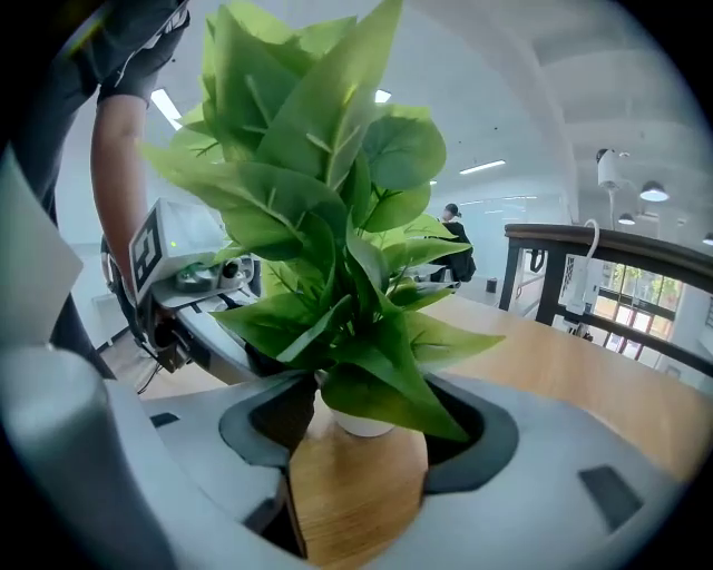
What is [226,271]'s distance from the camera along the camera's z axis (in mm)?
151

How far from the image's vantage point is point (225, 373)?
0.336 ft

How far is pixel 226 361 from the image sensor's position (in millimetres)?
99

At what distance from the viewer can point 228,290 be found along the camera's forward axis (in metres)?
0.155

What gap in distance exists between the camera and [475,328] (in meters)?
0.347

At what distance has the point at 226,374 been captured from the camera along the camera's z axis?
10.3 centimetres

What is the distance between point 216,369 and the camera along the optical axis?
0.332ft

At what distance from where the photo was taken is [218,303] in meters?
0.131

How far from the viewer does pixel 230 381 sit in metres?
0.105
